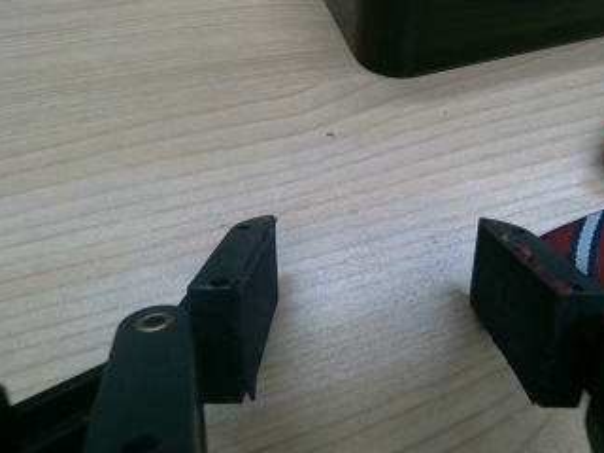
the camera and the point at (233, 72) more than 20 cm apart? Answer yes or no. no
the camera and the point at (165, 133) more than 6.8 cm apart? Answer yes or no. yes
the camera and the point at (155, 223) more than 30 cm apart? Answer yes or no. no
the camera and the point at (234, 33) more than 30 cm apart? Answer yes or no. no
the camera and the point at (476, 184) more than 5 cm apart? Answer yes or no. yes
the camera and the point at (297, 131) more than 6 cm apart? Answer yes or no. yes
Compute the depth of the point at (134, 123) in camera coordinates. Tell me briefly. Approximately 14 cm.
